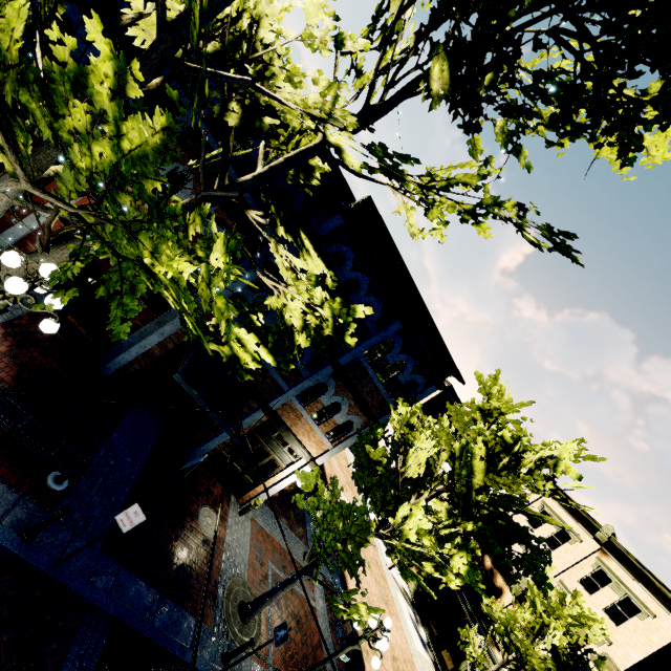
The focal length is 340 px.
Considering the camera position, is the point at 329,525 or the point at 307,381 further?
the point at 307,381

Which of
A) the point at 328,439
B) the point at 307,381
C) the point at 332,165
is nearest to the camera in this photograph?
the point at 332,165

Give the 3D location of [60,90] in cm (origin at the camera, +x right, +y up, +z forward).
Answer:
(-319, 284, 389)

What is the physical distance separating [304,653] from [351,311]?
12088 millimetres

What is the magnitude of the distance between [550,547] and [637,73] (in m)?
30.9

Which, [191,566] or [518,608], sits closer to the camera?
[191,566]

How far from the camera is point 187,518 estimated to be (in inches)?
393

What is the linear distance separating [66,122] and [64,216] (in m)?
1.88

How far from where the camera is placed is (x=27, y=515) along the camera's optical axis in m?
6.31

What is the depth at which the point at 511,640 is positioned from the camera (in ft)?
59.6

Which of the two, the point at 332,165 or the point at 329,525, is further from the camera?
the point at 332,165

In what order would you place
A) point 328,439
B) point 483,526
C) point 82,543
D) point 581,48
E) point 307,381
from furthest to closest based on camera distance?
point 328,439 → point 307,381 → point 483,526 → point 82,543 → point 581,48

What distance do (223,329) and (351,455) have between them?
39190 mm

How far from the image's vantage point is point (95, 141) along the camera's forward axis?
4109 millimetres

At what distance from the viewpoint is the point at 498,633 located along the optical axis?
1905 centimetres

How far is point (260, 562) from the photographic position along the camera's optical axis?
1198 centimetres

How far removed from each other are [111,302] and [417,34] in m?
5.92

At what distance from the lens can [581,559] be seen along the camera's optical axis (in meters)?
23.4

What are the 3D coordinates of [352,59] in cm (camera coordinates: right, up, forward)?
(35, 567, 688)

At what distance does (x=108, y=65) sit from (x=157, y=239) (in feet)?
5.83

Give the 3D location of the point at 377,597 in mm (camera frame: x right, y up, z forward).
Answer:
(2656, -16361, 20984)

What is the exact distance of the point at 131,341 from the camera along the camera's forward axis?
1058 centimetres

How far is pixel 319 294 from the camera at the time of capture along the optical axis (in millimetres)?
8227
